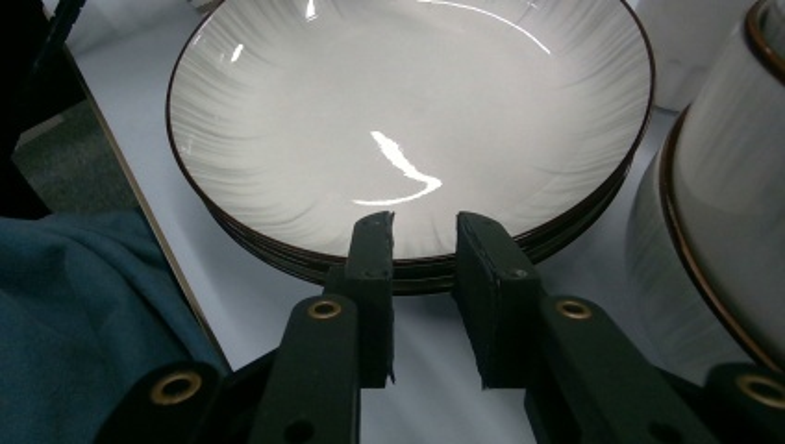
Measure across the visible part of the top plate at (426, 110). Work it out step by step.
Physical size ≈ 16.5 cm
Opposite edges: (169, 129), (641, 129)
Apparent size = 641 - 169 = 472 px
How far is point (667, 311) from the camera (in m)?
0.095
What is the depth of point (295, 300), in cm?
15.8
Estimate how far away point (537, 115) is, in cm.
16.8
